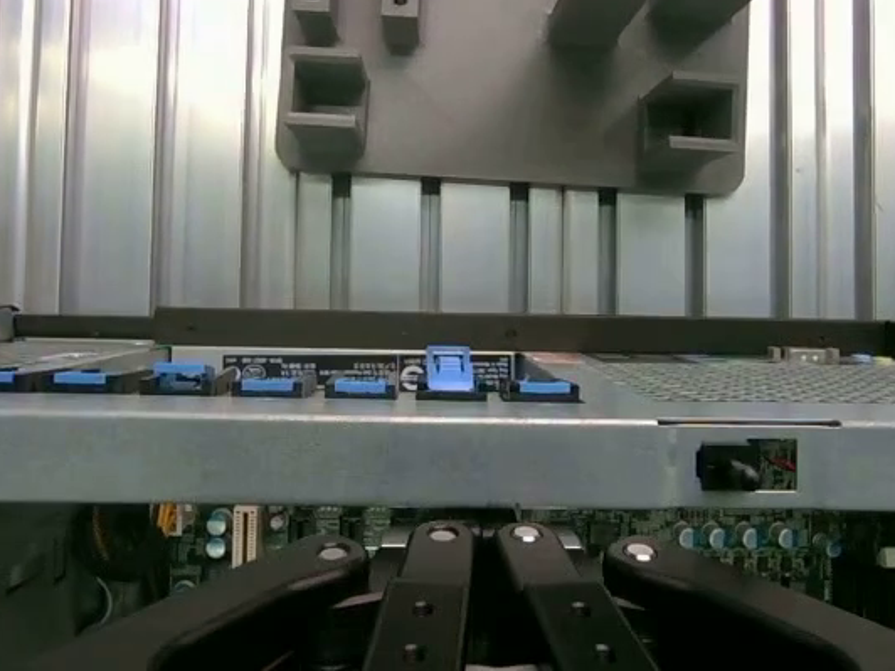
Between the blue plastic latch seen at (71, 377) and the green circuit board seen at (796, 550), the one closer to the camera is the blue plastic latch.
